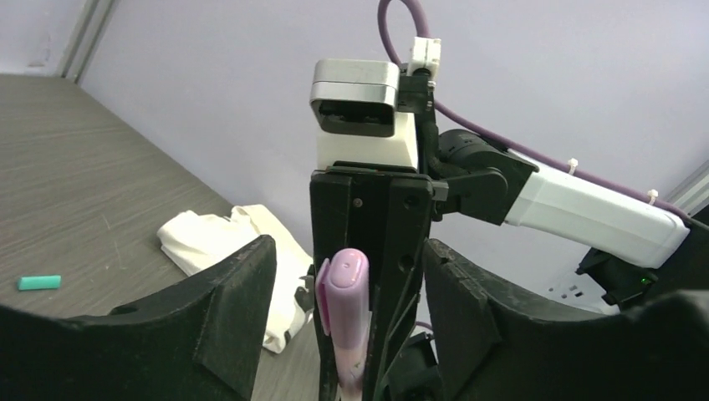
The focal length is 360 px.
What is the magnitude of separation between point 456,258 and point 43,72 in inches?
33.28

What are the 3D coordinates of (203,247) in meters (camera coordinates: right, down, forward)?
(-0.209, 0.062, 0.498)

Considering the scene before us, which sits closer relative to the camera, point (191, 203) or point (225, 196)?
point (191, 203)

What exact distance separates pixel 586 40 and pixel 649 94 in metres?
0.138

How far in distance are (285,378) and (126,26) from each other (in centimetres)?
67.6

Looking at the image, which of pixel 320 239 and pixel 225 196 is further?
pixel 225 196

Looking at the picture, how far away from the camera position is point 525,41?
1.919 feet

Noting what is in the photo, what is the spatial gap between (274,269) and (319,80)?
92mm

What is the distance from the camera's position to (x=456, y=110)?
62.8cm

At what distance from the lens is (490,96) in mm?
615

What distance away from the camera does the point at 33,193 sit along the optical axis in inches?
16.77

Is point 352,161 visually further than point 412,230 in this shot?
Yes

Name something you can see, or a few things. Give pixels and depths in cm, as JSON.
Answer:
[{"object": "green cap", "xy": [39, 282], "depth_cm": 34.4}]

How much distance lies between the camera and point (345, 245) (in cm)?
19.9

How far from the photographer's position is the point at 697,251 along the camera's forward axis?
316 mm

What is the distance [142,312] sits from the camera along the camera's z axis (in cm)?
7.2

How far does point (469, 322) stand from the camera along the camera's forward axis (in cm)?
8.3

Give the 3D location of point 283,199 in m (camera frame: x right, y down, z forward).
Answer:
(-0.140, -0.007, 0.718)
